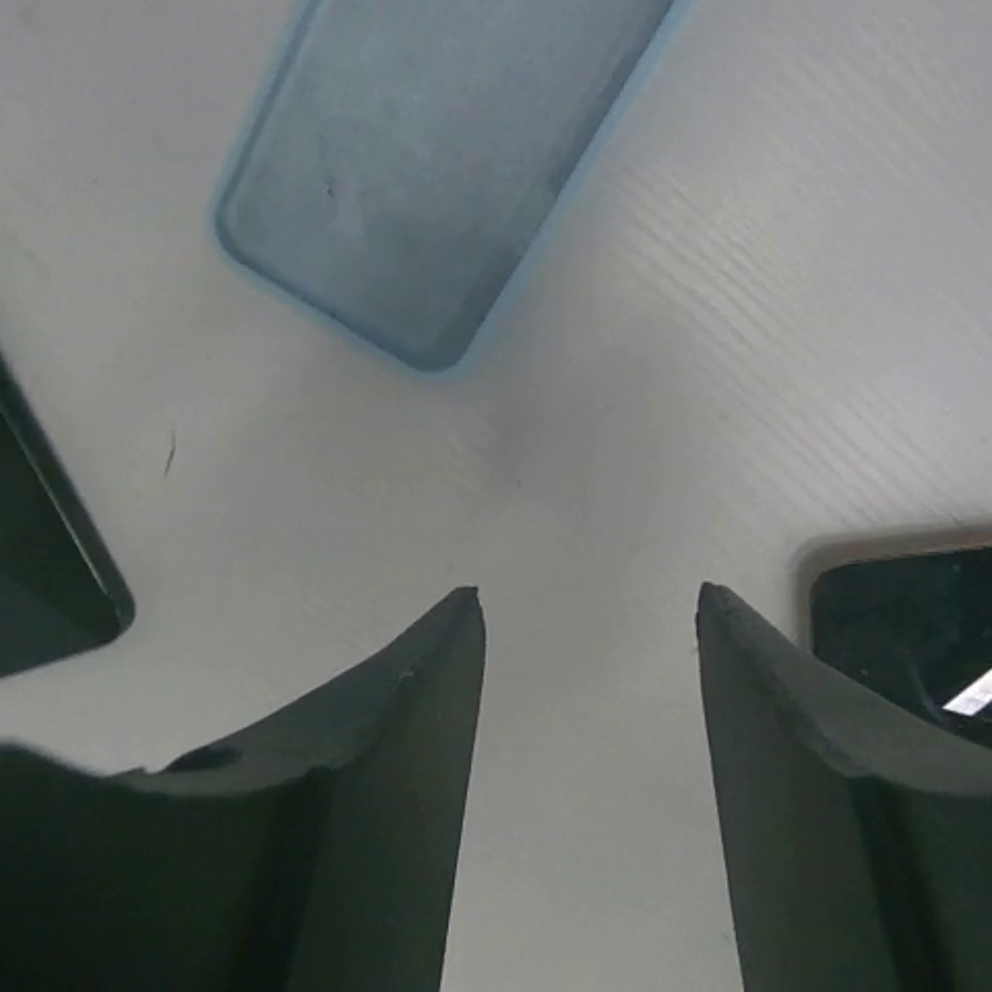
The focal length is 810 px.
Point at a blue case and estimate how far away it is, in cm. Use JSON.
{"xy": [422, 129], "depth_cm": 21.3}
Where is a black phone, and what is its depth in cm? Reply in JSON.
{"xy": [32, 594], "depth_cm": 24.8}
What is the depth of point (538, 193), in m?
0.217
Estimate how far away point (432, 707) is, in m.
0.102
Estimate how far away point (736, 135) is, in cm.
21.4
